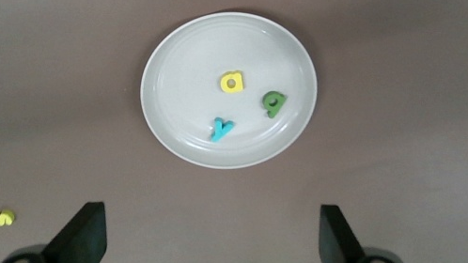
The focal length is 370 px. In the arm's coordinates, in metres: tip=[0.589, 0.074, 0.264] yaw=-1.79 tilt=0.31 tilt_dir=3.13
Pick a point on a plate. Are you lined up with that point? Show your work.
Plate: at (215, 125)
Spot straight below the gripper: (212, 39)
Offset right in the picture ≈ 0.000 m
Offset up in the picture ≈ -0.110 m
Picture right, in the arm's axes = (cos(yaw), sin(yaw)) = (cos(-1.79), sin(-1.79)) = (-0.217, -0.976)
Picture up, in the arm's axes = (-sin(yaw), cos(yaw)) = (0.976, -0.217)
Move = offset right × picture right + offset up × picture up = 0.000 × (-0.217, -0.976) + (-0.110) × (0.976, -0.217) = (-0.107, 0.024) m
New position = tip + move = (0.589, 0.074) + (-0.107, 0.024) = (0.482, 0.098) m
Length of the move = √((-0.107)² + 0.024²) = 0.110 m
Lined up (within 0.02 m)? 0.110 ≥ 0.02, so no
